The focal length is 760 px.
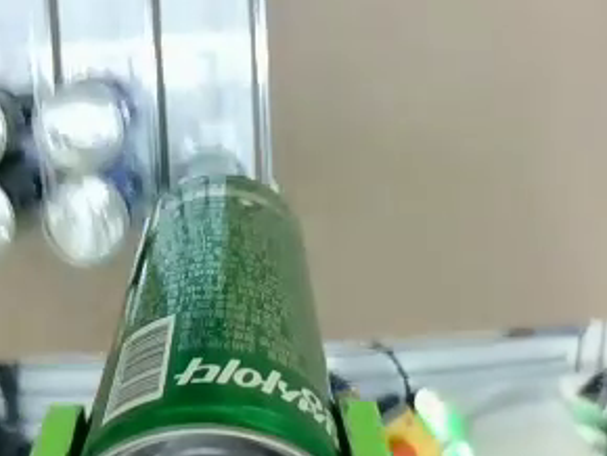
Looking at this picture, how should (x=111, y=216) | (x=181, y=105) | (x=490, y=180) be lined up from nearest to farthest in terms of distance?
(x=111, y=216)
(x=181, y=105)
(x=490, y=180)

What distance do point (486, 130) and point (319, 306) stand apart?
0.633ft

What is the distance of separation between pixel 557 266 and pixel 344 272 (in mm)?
186

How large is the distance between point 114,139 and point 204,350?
30.1cm

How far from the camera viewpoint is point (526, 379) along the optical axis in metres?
0.809

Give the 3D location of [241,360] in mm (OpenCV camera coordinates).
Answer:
(-11, 24, 134)

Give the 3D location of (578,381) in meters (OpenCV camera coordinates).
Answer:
(0.312, 0.173, 0.811)

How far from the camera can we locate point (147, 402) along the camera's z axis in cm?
12.4

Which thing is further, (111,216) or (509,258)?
(509,258)

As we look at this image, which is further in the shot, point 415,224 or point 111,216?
point 415,224

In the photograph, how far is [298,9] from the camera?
548 mm

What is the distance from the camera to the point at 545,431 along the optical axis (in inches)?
28.88

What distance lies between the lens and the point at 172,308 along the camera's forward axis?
6.09 inches

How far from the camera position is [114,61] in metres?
0.534

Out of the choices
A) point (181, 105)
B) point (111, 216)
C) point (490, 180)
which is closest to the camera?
point (111, 216)

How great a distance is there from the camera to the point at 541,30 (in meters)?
0.576

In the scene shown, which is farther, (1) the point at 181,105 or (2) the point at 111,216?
(1) the point at 181,105

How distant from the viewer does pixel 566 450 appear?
2.293ft

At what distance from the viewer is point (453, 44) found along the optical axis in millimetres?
570

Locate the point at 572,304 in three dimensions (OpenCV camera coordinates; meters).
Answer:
(0.235, 0.067, 0.634)

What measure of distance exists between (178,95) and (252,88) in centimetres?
5.4

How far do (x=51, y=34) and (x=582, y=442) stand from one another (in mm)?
622

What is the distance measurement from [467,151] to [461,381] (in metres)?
0.313
